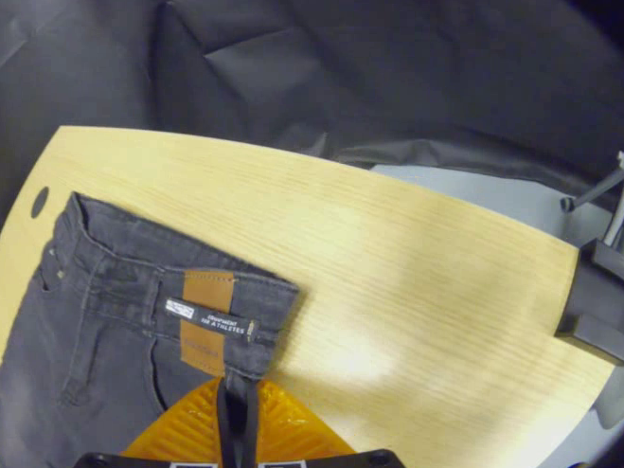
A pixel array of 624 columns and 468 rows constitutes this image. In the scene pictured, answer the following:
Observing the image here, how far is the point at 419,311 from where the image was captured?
13.8 centimetres

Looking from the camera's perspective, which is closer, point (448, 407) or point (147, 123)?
point (448, 407)

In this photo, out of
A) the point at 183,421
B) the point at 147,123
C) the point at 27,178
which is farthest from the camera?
the point at 147,123

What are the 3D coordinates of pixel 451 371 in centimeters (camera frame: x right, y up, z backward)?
(7.2, -7.0, -12.1)

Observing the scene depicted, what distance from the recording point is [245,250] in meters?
0.174

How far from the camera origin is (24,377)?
0.582 ft

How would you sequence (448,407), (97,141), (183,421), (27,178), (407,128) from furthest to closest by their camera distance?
1. (407,128)
2. (27,178)
3. (97,141)
4. (448,407)
5. (183,421)

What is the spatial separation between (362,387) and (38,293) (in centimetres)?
32.0

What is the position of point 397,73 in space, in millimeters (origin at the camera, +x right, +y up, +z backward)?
(232, 432, -619)

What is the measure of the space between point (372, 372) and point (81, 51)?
2.197 ft

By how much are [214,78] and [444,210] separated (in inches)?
29.75

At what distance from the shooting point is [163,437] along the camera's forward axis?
0.071m

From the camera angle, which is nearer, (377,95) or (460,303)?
(460,303)

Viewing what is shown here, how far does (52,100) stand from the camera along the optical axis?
348 millimetres

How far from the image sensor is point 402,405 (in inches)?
4.74

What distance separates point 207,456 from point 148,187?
8.91 inches

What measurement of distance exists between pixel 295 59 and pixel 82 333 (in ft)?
2.492

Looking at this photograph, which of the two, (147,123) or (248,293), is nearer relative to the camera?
(248,293)

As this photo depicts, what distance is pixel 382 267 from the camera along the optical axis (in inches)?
5.95

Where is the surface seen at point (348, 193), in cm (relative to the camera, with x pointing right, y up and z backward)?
(2.2, 2.6, -17.1)

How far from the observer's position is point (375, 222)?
16.1cm

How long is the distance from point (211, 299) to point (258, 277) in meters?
0.031

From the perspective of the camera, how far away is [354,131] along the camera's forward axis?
2.767 feet
